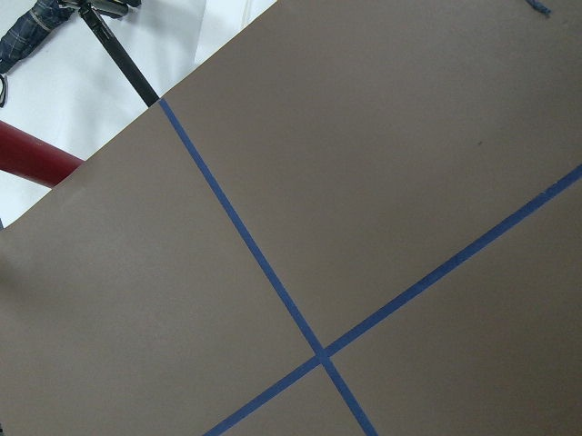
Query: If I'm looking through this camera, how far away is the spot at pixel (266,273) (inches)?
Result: 18.5 inches
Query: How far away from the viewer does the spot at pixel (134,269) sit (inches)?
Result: 20.7 inches
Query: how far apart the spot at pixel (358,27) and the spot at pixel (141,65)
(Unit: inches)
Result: 16.5 inches
